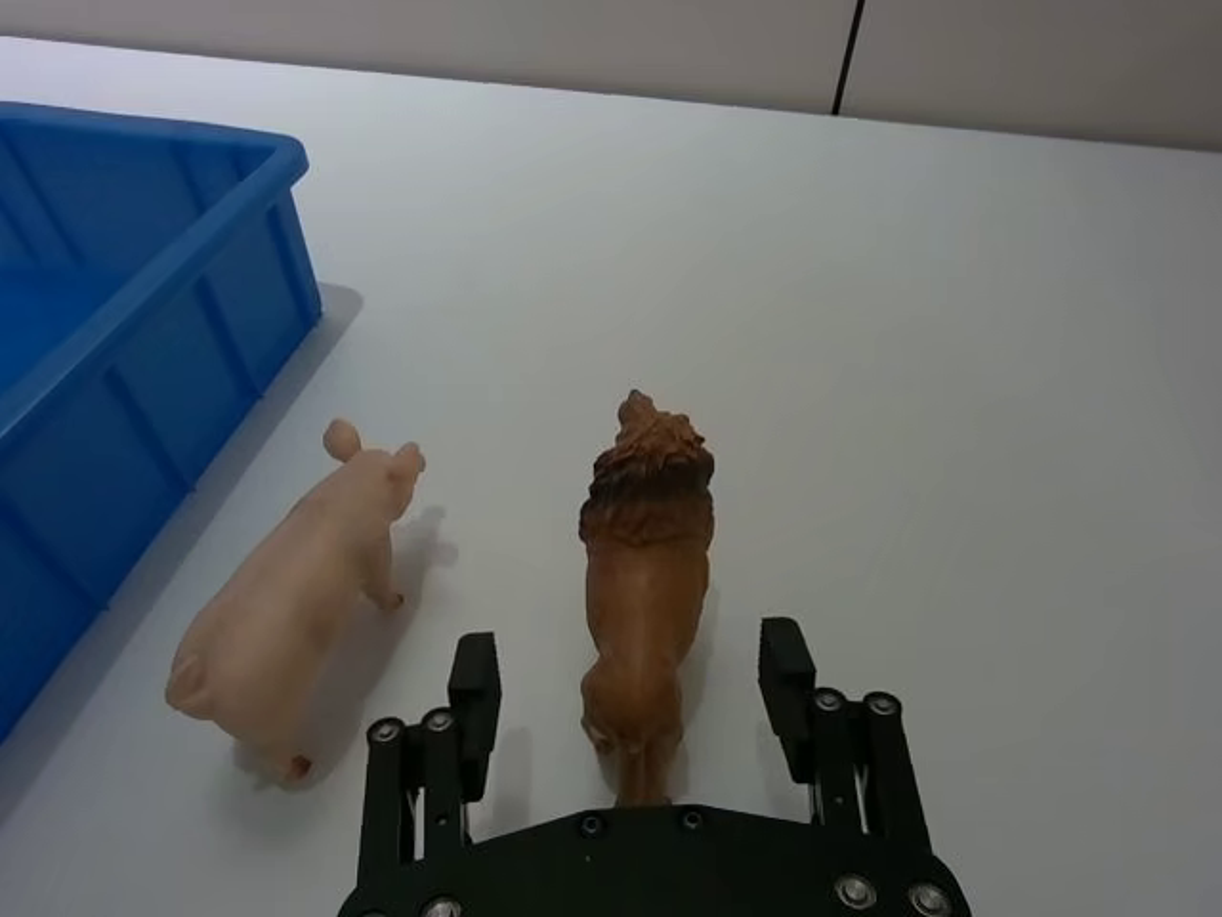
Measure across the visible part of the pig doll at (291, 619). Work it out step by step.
True span ~ 8.3 cm
Endpoints: (229, 733), (386, 449)
Span in pixels = sqrt((386 - 229)**2 + (733 - 449)**2) = 325 px
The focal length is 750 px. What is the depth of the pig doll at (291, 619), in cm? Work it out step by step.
Distance = focal length * true span / span in pixels = 750 * 8.3 / 325 = 19.2 cm
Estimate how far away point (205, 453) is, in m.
0.260
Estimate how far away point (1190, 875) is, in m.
0.182
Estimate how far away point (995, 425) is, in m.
0.292
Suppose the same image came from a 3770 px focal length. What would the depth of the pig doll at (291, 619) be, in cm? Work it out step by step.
Distance = focal length * true span / span in pixels = 3770 * 8.3 / 325 = 96.3 cm
